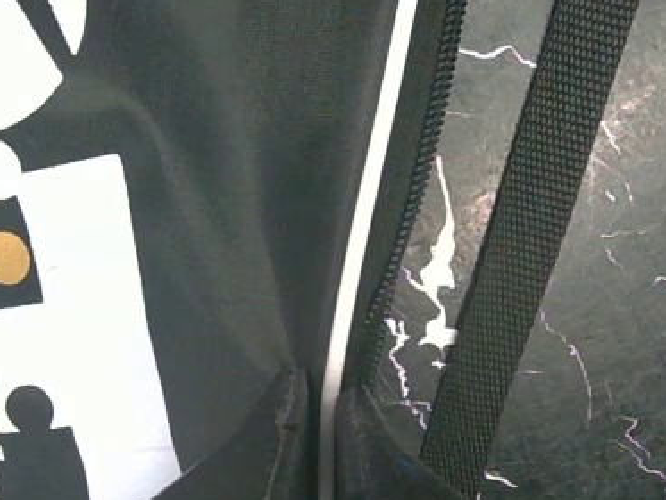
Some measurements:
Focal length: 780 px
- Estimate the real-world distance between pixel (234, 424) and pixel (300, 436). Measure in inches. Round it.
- I'd say 4 inches.
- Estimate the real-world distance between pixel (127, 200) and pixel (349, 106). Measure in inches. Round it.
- I'd say 2 inches.
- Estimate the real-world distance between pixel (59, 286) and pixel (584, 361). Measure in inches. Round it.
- I'd say 5 inches.
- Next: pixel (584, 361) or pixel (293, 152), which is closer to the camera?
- Pixel (293, 152) is closer.
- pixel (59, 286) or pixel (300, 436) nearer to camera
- Closer: pixel (300, 436)
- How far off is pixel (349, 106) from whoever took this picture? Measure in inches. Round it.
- It's about 7 inches away.
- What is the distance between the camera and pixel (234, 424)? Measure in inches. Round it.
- It's roughly 8 inches from the lens.
